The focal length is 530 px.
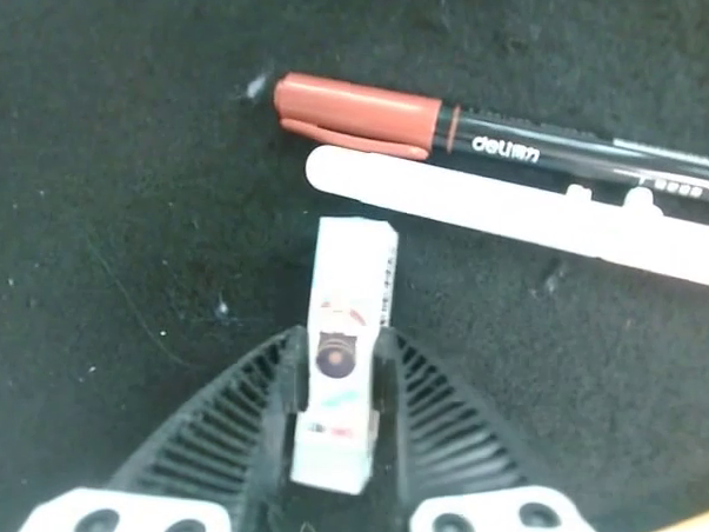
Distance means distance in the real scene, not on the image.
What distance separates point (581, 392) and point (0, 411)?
15.6 cm

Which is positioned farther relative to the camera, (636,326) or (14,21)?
(14,21)

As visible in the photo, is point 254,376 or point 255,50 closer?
point 254,376

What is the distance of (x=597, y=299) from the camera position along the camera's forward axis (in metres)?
0.130

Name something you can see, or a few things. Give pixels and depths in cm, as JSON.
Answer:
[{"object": "white pen", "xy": [503, 211], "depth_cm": 12.7}, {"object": "red-capped pen", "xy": [362, 111], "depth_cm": 13.4}, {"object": "yellow pencil", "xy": [691, 531], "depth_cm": 12.0}, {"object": "small white eraser", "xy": [350, 270], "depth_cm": 12.9}]

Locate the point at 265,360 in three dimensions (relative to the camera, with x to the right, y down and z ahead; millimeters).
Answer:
(-20, 21, 118)

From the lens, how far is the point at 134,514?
75 mm

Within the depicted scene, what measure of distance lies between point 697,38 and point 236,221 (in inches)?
5.07

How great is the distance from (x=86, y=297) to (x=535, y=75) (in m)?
0.136

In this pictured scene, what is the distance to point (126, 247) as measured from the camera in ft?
0.490

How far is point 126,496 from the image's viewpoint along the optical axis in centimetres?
7.9

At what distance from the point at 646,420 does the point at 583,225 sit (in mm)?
49

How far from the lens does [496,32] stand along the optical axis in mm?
142

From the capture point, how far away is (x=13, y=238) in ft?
0.509

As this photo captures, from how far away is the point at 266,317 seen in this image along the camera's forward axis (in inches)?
5.57

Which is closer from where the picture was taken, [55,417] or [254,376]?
[254,376]

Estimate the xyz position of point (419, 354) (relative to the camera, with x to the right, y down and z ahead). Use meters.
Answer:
(0.014, 0.020, 0.116)

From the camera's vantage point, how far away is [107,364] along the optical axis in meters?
0.146
